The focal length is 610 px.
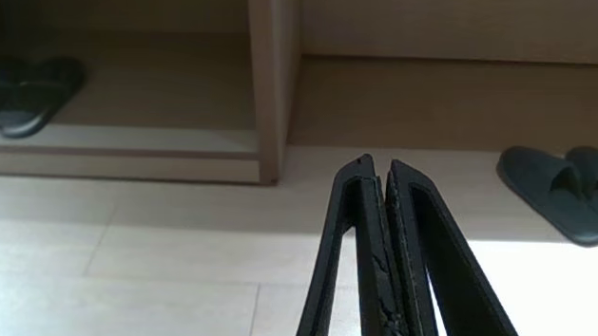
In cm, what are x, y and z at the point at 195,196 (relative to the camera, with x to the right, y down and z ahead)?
(-19.3, 5.4, 116.9)

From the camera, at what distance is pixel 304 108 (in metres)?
1.396

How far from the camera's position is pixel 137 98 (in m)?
1.311

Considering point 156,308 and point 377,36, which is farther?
point 377,36

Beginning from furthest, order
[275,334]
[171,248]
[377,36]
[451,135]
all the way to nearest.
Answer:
[377,36]
[451,135]
[171,248]
[275,334]

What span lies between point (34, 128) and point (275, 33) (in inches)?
20.61

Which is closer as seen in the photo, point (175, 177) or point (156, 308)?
point (156, 308)

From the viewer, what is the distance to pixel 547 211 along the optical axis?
3.583 feet

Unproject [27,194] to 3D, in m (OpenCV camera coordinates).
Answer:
(-0.511, 0.051, 1.185)

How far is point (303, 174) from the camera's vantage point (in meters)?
1.212

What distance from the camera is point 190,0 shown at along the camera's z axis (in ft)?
4.922

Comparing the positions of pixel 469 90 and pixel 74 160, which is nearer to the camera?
pixel 74 160

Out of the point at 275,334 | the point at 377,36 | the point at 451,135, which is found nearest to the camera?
the point at 275,334

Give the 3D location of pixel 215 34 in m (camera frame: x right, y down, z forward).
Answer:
(-0.200, -0.322, 1.518)

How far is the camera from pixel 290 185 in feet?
3.895

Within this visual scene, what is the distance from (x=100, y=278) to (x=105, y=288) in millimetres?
26

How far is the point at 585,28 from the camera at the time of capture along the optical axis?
57.96 inches

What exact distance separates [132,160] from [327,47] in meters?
0.626

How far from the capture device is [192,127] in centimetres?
122.0

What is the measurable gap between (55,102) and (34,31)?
0.377m

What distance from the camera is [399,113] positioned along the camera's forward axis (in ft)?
4.509

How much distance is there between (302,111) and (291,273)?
0.481 meters

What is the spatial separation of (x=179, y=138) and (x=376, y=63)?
1.927 ft
